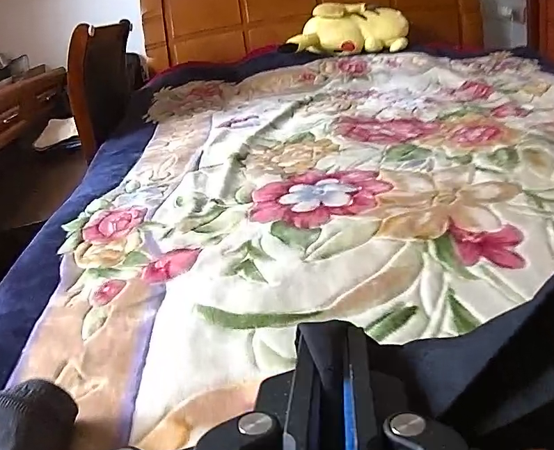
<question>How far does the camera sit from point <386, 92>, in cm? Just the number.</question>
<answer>112.4</answer>
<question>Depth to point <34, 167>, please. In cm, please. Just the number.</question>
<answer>117.3</answer>
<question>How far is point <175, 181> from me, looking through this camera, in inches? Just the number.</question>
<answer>28.6</answer>
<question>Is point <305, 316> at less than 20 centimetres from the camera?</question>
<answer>no</answer>
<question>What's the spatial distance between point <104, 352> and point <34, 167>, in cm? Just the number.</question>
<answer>104.3</answer>
